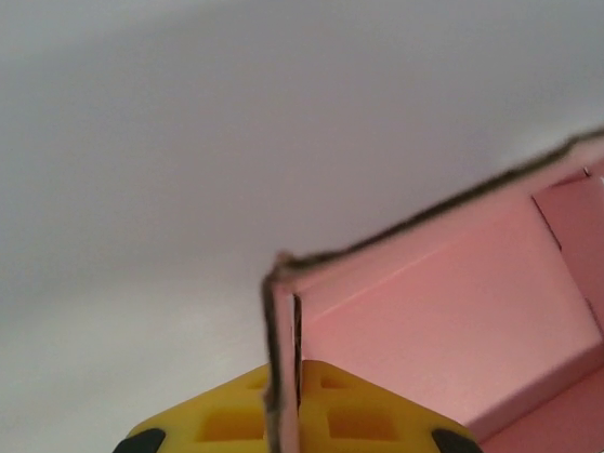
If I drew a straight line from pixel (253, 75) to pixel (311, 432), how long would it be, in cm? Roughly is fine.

Estimated: 22 cm.

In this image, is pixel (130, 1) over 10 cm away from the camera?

yes

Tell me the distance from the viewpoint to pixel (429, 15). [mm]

Roughly 268 mm from the viewpoint.

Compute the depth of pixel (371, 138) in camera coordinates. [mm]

About 243 mm.

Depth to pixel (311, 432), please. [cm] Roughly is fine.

It's 6 cm away.

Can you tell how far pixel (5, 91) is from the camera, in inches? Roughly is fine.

9 in or so.

